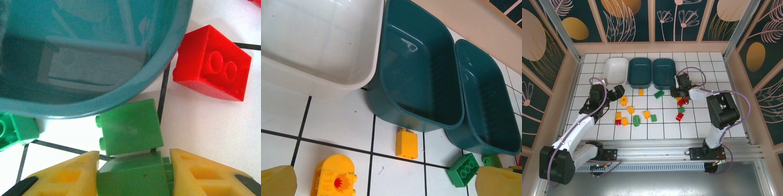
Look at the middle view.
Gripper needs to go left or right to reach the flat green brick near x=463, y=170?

Right.

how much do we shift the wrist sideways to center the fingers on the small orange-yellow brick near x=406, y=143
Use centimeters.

Right 3.3 centimeters.

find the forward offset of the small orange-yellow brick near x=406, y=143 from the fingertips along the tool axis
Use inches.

6.7 inches.

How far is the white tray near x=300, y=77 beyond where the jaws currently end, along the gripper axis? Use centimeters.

12.4 centimeters.

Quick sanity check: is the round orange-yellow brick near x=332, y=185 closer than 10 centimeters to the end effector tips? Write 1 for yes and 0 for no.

0

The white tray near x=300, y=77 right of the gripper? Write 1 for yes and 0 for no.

0

